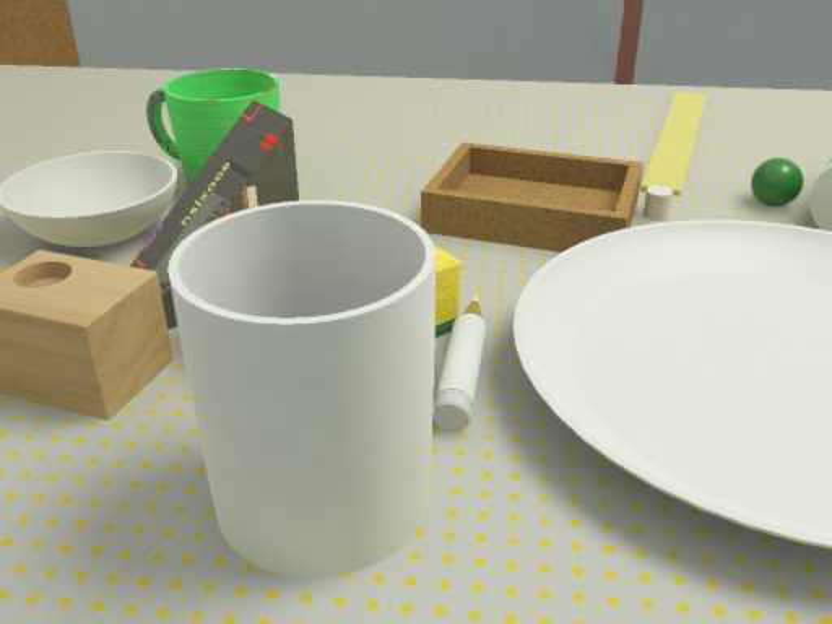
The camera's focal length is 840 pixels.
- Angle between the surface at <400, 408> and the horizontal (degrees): 90
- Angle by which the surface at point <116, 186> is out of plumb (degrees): 42
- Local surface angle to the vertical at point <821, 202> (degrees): 0
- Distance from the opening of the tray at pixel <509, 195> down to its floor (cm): 2.0
